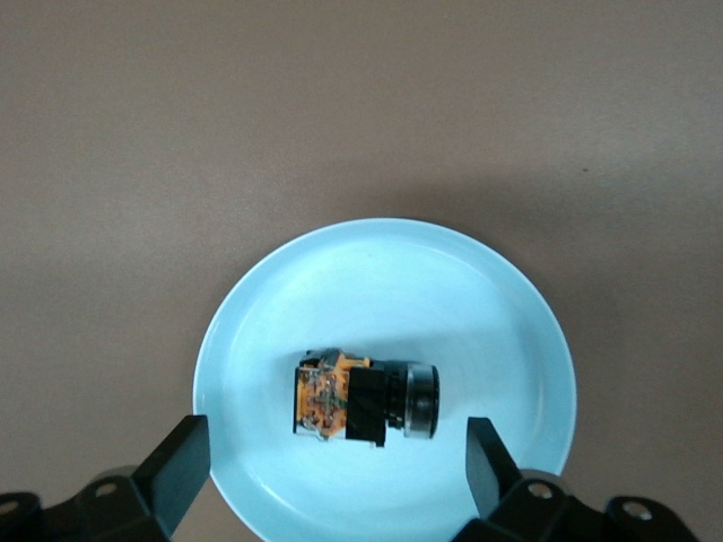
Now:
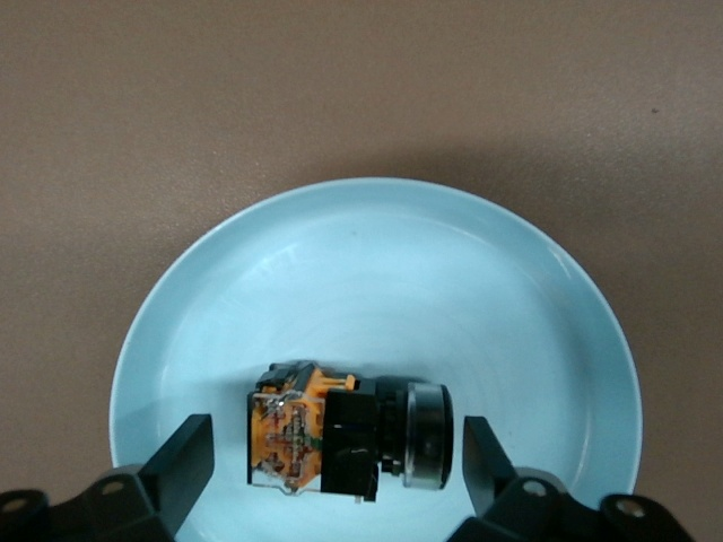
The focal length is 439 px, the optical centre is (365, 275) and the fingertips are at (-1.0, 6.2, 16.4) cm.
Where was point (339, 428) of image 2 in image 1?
[359, 393]
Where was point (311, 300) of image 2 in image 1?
[337, 303]
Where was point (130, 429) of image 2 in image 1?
[207, 397]
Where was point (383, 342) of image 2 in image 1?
[390, 334]
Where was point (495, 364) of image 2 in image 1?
[472, 351]
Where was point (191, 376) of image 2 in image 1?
[250, 358]
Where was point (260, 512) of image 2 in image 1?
[299, 457]
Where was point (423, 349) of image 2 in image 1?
[418, 339]
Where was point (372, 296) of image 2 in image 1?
[382, 300]
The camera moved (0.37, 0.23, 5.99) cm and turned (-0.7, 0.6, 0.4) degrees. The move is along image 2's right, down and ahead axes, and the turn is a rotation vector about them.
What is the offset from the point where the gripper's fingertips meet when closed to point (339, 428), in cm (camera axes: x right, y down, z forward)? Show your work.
Same point in image 1: (359, 393)
Lens distortion: small
Corrected for the turn = (359, 393) rotated by (0.7, -0.6, -0.4) degrees = (355, 387)
Shift in y = 387 - 428 = -41 px
Pixels from centre = 387 - 275 = 112 px
Depth = (focal length · move down - pixels from centre · move ahead) / shift = (439 · 0.23 - 112 · 5.99) / (-41) = (100.97 - 670.88) / (-41) = -569.91 / (-41) = 13.9 cm
Right of the camera = (x - centre x) · depth / focal length = (339 - 365) · 13.9 / 439 = -0.8 cm
Down from the camera = (y - centre y) · depth / focal length = (428 - 275) · 13.9 / 439 = 4.8 cm
From the fingertips = (right, down, depth) - fingertips = (-0.8, 4.8, 13.9) - (-1.0, 6.2, 16.4) = (0.2, -1.4, -2.5) cm
If I closed now, would that point be between the fingertips? maybe
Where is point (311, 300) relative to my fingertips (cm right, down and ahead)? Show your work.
Same point in image 1: (337, 303)
Lens distortion: small
Corrected for the turn = (337, 303) rotated by (0.7, -0.6, -0.4) degrees = (333, 298)
Shift in x = 333 - 311 = 22 px
Pixels from centre = 333 - 365 = -32 px
Depth = (focal length · move right - pixels from centre · move ahead) / shift = (439 · 0.37 - (-32) · 5.99) / 22 = (162.43 - (-191.68)) / 22 = 354.11 / 22 = 16.1 cm
Right of the camera = (x - centre x) · depth / focal length = (311 - 365) · 16.1 / 439 = -2.0 cm
Down from the camera = (y - centre y) · depth / focal length = (300 - 275) · 16.1 / 439 = 0.9 cm
From the fingertips = (right, down, depth) - fingertips = (-2.0, 0.9, 16.1) - (-1.0, 6.2, 16.4) = (-1.0, -5.3, -0.3) cm
If I closed now, would that point be between the fingertips? no
